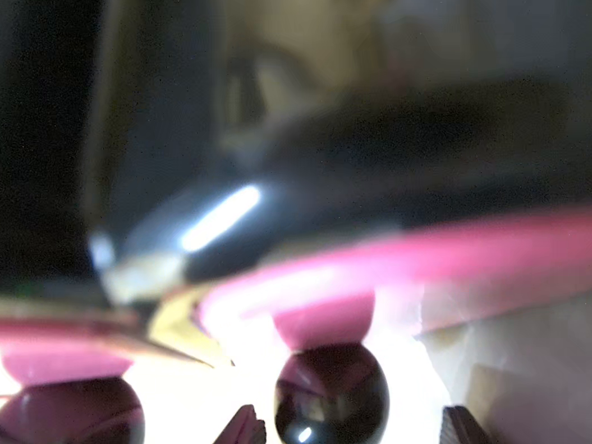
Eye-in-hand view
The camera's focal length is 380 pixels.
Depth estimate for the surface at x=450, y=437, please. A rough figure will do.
Roughly 8 cm from the viewpoint.
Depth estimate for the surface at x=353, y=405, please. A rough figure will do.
Roughly 9 cm from the viewpoint.
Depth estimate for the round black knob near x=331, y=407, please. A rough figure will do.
Roughly 9 cm from the viewpoint.
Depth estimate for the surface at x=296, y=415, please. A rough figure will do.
Roughly 9 cm from the viewpoint.
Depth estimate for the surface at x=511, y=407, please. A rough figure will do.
Roughly 8 cm from the viewpoint.
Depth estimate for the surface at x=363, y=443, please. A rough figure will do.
Roughly 9 cm from the viewpoint.
